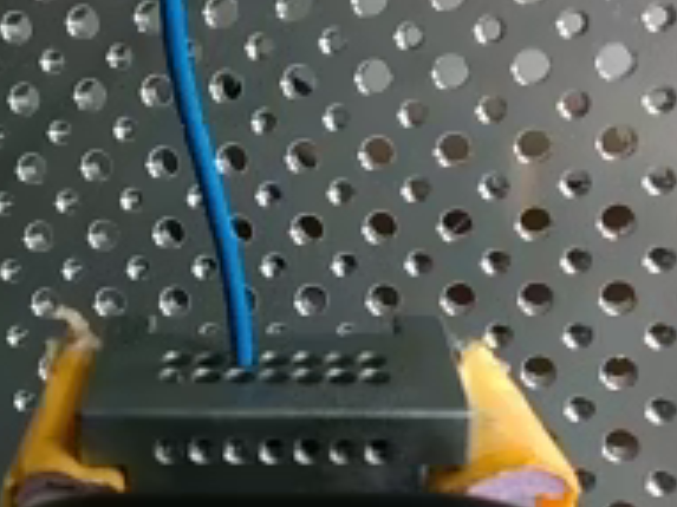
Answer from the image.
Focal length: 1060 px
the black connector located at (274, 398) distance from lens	11.3 cm.
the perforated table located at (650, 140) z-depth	27.4 cm.
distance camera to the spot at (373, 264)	29.2 cm.
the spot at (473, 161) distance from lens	28.2 cm.
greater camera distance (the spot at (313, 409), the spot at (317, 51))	The spot at (317, 51).
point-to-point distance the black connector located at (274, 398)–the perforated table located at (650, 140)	18.7 cm.
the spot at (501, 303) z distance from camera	28.8 cm.
